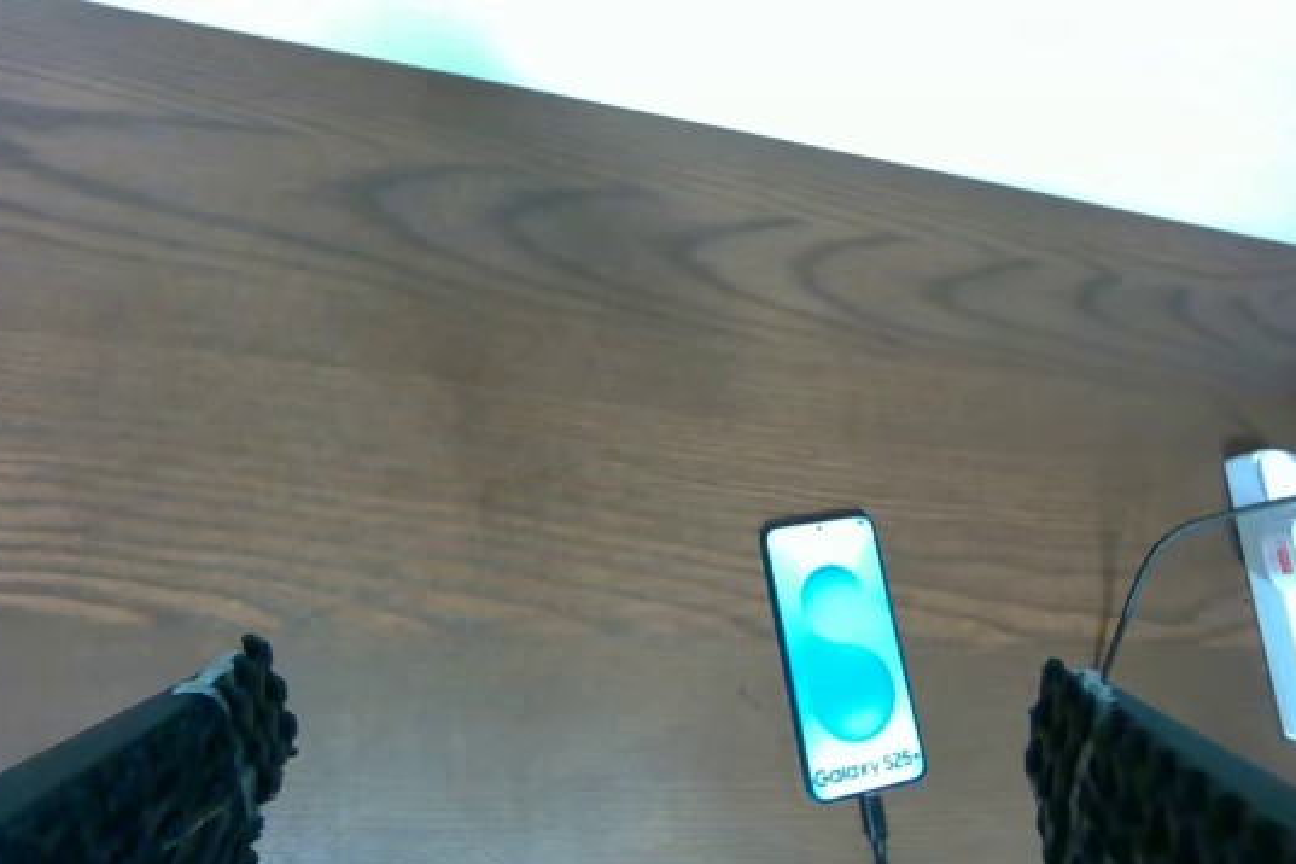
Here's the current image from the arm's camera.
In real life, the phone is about 160mm long.
